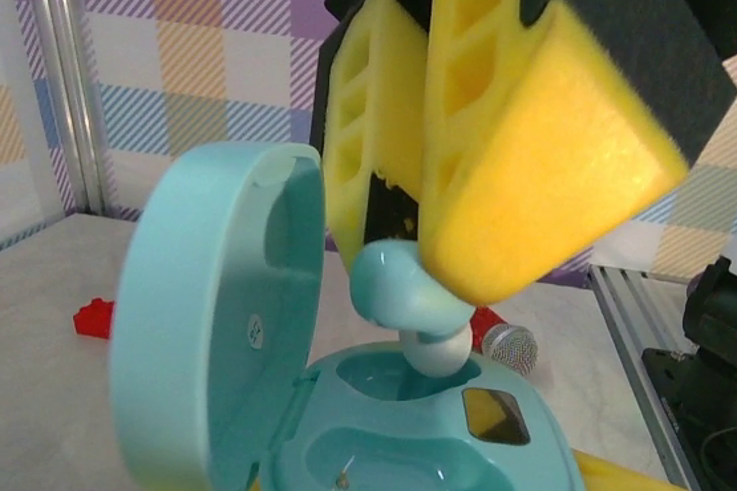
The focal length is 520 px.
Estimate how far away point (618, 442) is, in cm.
43.3
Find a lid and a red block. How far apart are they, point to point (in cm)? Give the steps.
Lid: at (202, 427), depth ≈ 4.8 cm
Red block: at (93, 321), depth ≈ 47.4 cm
Offset in the image plane ≈ 27.8 cm
Depth offset = 47.4 − 4.8 = 42.6 cm
Distance = √(offset in the image plane² + depth offset²) = √(27.8² + 42.6²) = 50.9 cm
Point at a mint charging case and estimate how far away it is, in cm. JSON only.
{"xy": [355, 463], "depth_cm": 6.7}
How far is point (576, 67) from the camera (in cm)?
6.2
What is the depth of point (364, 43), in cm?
10.6
